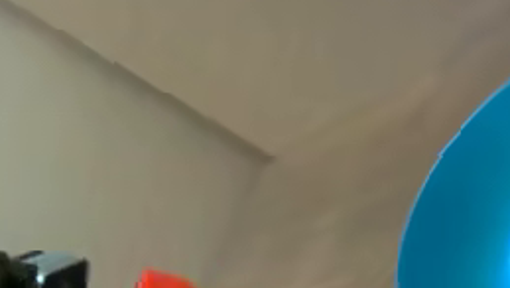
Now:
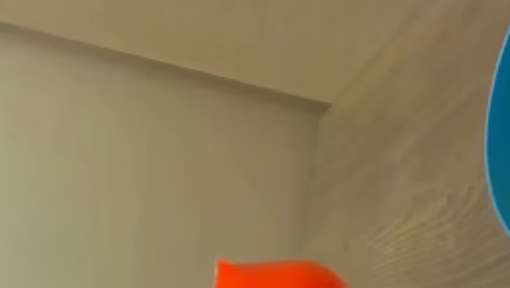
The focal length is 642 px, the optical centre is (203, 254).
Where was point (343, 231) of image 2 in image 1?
[256, 278]
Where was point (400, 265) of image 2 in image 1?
out of view
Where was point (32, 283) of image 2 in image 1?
out of view
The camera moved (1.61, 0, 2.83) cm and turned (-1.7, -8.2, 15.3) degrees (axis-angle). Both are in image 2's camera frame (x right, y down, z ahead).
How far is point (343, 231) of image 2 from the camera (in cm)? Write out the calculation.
Same point in image 1: (256, 278)
Lens distortion: small
Without the rotation = (256, 278) rotated by (1.7, 8.2, -15.3) degrees = (351, 232)
Disparity in x = 351 − 343 = 8 px, too small to triangulate
Depth by eye ≈ 83.8 cm
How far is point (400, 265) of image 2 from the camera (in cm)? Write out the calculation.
Same point in image 1: out of view, so can't triangulate
Depth by eye ≈ 64.9 cm
